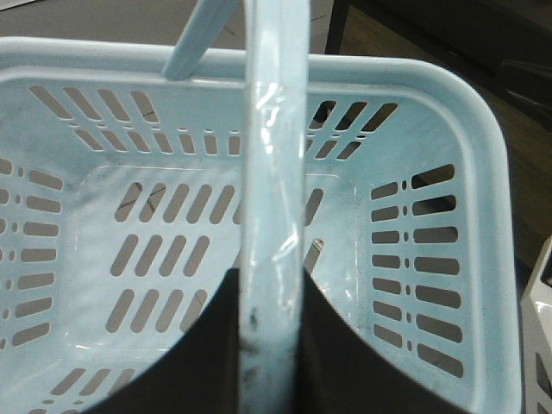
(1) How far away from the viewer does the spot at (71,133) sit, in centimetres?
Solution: ~27 centimetres.
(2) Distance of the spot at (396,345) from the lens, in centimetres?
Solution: ~29 centimetres.
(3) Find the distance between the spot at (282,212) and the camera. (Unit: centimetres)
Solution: ~9 centimetres.
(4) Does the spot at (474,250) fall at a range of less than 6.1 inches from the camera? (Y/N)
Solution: N.
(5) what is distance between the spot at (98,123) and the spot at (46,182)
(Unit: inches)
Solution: ~3 inches.
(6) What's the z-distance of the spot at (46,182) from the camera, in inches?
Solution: ~12 inches.
